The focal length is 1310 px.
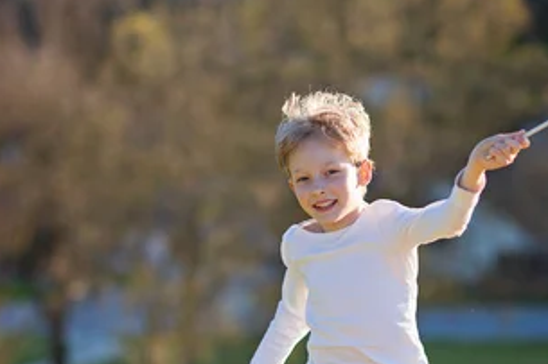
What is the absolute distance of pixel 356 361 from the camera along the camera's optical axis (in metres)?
4.33

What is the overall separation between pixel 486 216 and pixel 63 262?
1649 cm

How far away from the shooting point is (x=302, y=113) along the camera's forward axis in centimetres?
454

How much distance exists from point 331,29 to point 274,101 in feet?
4.67

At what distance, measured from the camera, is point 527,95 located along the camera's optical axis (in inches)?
774

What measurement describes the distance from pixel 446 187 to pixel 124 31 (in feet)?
20.1

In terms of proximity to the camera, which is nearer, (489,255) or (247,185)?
(247,185)

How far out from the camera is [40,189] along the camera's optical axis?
21.6 m

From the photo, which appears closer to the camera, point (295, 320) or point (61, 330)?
point (295, 320)

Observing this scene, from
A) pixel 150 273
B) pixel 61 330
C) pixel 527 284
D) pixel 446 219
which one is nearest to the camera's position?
pixel 446 219

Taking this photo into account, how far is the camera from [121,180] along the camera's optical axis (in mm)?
20057

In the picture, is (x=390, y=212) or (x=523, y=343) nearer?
(x=390, y=212)

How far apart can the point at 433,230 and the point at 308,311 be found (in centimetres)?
56

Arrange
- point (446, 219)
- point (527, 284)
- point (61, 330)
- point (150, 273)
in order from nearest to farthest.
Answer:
point (446, 219)
point (150, 273)
point (61, 330)
point (527, 284)

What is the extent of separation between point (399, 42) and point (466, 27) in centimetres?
99

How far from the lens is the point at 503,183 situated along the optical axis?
31.9m

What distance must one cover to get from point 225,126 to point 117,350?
1117 centimetres

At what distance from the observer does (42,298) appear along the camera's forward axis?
83.8ft

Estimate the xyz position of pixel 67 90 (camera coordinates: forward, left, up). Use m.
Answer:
(21.68, 3.39, 1.50)

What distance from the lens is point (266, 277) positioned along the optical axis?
21.2 m

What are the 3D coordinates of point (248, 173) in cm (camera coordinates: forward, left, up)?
(1991, 38, 14)

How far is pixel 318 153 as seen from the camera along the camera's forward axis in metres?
4.43

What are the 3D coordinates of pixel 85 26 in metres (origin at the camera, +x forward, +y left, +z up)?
(27.71, 3.95, 3.27)
